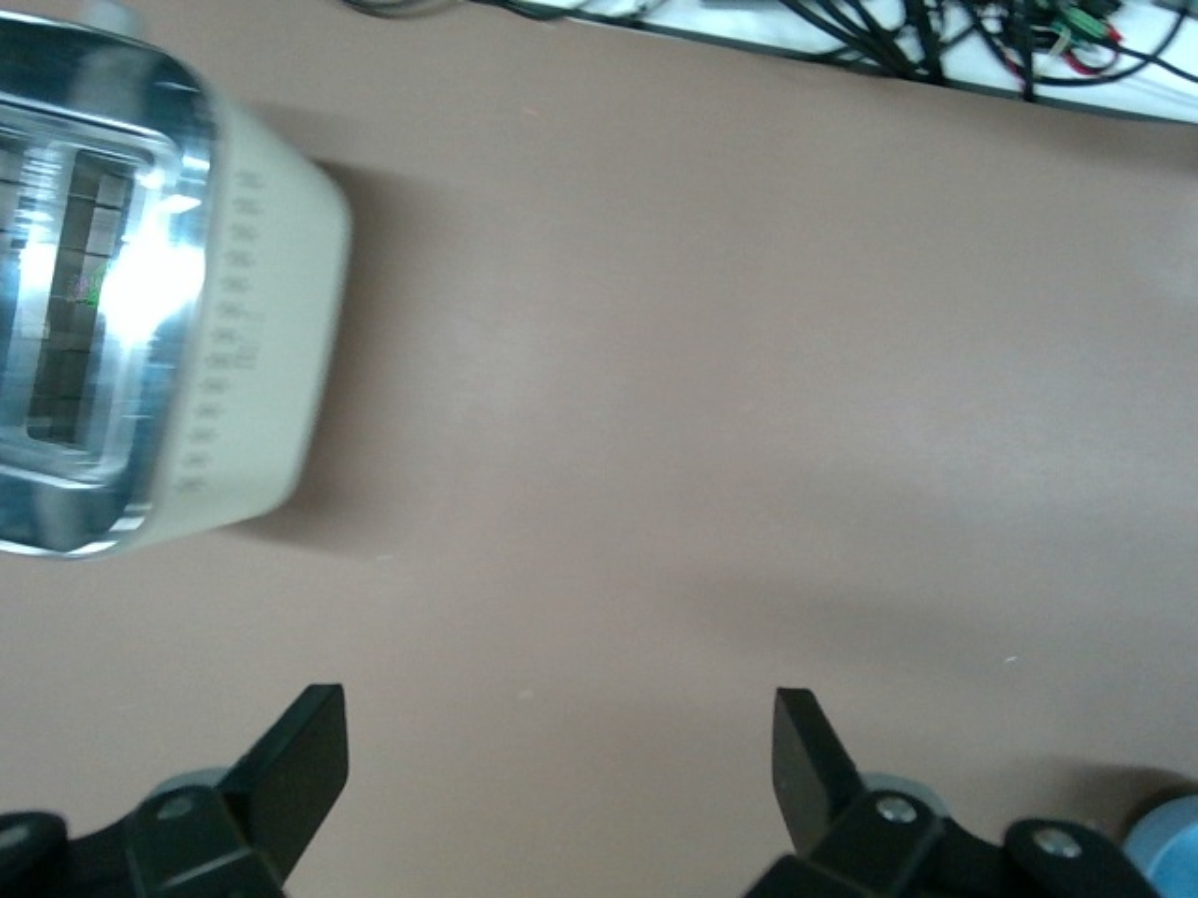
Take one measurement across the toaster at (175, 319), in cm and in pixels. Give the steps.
Physical span ≈ 23.9 cm
Endpoints: (175, 60), (175, 535)
Span in pixels = 535 − 60 = 475 px
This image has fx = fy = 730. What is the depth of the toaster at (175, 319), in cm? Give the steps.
Depth = focal length × physical span ÷ span in pixels = 730 × 23.9 ÷ 475 = 36.7 cm
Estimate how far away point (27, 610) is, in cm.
52.9
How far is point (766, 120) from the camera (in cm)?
49.0
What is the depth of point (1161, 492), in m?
0.49
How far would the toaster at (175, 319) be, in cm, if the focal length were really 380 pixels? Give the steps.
Depth = focal length × physical span ÷ span in pixels = 380 × 23.9 ÷ 475 = 19.1 cm
